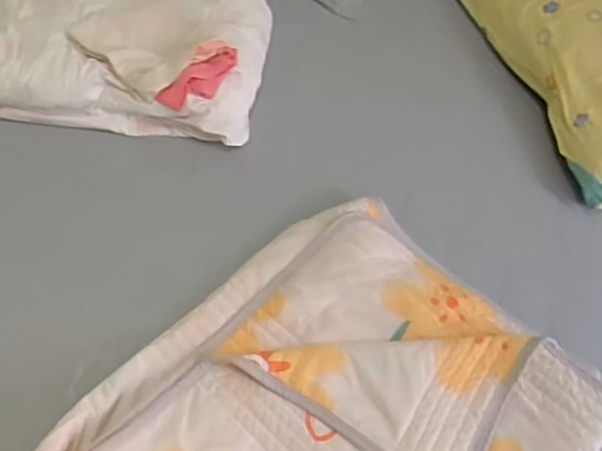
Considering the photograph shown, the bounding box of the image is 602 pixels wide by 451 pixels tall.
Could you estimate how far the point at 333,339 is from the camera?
91.3cm

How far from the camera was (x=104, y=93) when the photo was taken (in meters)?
1.060

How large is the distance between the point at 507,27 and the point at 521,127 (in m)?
0.214

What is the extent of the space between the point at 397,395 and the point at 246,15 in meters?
0.760

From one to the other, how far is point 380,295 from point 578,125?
1.709ft

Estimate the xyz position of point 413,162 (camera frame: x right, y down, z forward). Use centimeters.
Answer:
(20.9, -11.2, 120.8)

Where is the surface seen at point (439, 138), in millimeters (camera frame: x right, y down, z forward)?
(252, -154, 1187)

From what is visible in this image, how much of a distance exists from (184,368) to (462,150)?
662mm

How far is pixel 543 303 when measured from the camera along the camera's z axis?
3.611ft

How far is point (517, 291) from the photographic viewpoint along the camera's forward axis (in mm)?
1116

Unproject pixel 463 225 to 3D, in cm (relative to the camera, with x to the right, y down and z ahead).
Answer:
(29.7, 0.9, 116.1)

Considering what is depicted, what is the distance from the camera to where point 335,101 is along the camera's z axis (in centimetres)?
128.0

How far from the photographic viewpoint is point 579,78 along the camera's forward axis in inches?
47.07

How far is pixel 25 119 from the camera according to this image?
1058 mm

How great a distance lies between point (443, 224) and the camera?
1173 millimetres

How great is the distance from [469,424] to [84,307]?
62.8cm

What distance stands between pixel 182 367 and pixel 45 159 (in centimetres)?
51.9

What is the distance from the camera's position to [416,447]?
0.840 meters
